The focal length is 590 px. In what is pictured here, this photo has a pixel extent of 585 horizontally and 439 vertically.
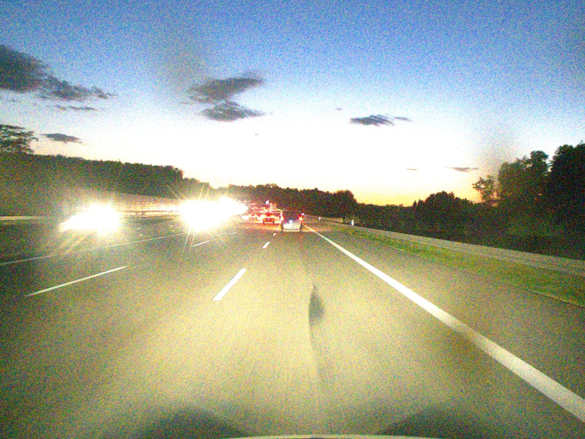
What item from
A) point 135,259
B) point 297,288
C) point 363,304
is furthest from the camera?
point 135,259

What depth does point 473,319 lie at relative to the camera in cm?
919

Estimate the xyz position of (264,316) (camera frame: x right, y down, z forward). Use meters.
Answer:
(-0.43, 1.43, 9.18)

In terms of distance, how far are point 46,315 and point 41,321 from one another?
1.41 feet

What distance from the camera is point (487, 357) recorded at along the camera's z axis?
6.66 m

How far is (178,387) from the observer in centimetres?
534

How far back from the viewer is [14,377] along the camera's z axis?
5623 mm

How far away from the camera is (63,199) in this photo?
76758 millimetres

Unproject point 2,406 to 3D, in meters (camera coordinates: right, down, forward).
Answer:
(-2.32, 1.43, 4.81)

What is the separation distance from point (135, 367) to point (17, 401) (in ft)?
4.18

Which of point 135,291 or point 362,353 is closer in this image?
point 362,353

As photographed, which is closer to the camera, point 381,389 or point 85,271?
point 381,389

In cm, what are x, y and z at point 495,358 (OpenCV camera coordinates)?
(230, 149, 661)

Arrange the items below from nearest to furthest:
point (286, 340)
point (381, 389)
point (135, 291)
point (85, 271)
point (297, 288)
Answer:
1. point (381, 389)
2. point (286, 340)
3. point (135, 291)
4. point (297, 288)
5. point (85, 271)

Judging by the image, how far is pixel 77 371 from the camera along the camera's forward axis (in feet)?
19.1

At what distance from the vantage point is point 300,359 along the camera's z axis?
6.46 meters

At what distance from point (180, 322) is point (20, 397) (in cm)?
355

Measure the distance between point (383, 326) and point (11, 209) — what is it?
229ft

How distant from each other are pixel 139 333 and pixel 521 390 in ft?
15.6

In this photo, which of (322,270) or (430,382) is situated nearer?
(430,382)

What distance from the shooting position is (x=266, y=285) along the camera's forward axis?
1343cm

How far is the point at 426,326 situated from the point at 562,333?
6.09 ft

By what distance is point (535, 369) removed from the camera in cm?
612
